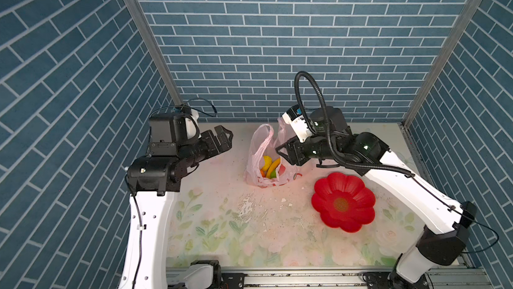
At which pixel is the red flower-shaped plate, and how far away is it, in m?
(343, 202), 0.947 m
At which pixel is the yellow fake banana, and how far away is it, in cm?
(267, 166), 101.1 cm
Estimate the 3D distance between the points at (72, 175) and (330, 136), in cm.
66.6
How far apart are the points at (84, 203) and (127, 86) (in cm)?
39.9
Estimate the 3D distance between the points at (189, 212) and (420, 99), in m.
1.191
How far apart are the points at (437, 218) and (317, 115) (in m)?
0.304
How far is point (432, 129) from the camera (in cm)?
106.0
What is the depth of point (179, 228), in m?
0.878
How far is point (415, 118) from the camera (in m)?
1.207
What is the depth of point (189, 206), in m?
0.933
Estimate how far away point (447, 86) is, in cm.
95.8
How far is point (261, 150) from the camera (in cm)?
70.1
